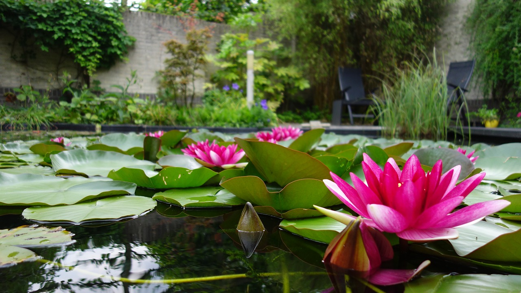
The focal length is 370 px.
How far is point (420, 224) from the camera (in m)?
0.296
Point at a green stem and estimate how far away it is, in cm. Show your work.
Location: (180, 279)
Endpoints: (37, 261), (327, 273)
Size in the image = √((327 − 37)² + (273 − 261)²) = 290 px
Real size ≈ 22.8 cm
Depth = focal length × real size ÷ size in the image = 370 × 22.8 ÷ 290 = 29.1 cm
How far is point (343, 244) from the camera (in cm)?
28.5
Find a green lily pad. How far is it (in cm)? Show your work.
Location: (93, 210)
Endpoints: (24, 216), (156, 203)
Size in the image = √((156 − 24)² + (216 − 203)²) = 133 px
Real size ≈ 14.0 cm
Depth = focal length × real size ÷ size in the image = 370 × 14.0 ÷ 133 = 38.9 cm
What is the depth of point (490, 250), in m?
0.294
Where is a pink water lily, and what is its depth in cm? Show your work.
Location: (412, 198)
Endpoints: (327, 187), (507, 205)
Size in the image = √((507 − 327)² + (205 − 187)²) = 181 px
Real size ≈ 14.6 cm
Depth = focal length × real size ÷ size in the image = 370 × 14.6 ÷ 181 = 29.8 cm
